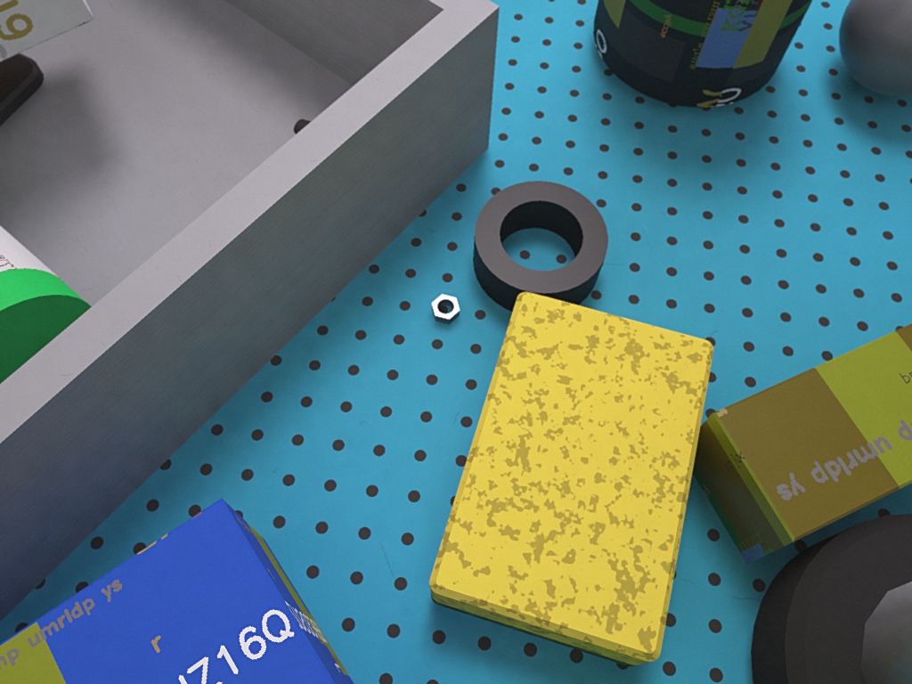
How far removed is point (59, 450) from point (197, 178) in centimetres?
14.4

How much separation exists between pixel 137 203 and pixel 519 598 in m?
0.220

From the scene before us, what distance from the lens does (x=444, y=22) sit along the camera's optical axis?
10.42 inches

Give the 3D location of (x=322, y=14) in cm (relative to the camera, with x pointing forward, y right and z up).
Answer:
(32.1, -5.6, 13.6)

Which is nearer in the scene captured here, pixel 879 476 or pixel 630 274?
pixel 879 476

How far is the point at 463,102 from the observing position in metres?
0.291

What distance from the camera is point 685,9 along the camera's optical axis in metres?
0.298

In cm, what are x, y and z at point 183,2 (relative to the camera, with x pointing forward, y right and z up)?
(36.8, -13.0, 16.2)

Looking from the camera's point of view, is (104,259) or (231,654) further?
(104,259)

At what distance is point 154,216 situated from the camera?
31.5 centimetres

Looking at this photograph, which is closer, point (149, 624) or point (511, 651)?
point (149, 624)

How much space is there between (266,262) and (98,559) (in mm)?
115

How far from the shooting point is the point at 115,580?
7.89 inches

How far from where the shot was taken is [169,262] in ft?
0.727

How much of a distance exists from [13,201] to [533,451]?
238 mm

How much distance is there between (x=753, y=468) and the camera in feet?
0.767

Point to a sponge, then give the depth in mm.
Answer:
[577,481], 242 mm

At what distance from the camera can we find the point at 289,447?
27.6 centimetres
